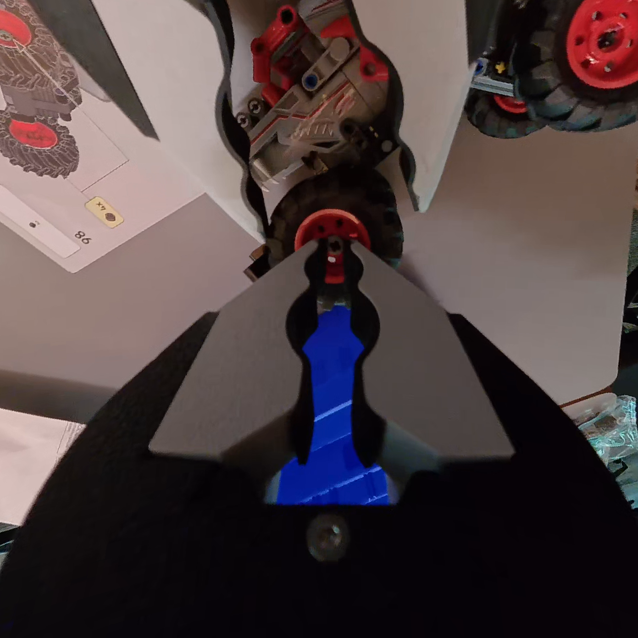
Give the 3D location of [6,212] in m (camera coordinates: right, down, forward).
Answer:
(-0.191, -0.067, 0.228)

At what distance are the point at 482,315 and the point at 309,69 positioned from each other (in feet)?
0.909

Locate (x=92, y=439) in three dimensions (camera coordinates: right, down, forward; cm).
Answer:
(-4.0, 2.1, 7.0)

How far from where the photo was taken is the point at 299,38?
0.144m

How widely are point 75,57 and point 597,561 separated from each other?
0.140m

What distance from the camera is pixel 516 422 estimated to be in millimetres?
71

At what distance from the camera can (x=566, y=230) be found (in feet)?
0.943

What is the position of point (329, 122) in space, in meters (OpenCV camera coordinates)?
(0.005, -0.085, 0.150)

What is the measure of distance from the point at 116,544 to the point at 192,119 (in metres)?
0.098

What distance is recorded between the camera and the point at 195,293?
0.955 ft

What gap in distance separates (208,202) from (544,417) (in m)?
0.225

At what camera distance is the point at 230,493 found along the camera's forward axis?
6.2 cm

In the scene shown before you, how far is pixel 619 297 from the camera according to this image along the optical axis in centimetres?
35.2

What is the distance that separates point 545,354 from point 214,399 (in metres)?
0.425

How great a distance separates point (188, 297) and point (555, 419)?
268 millimetres

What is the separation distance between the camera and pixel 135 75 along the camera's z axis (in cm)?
8.9

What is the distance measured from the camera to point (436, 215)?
26.5 cm

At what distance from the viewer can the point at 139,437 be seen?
0.070m
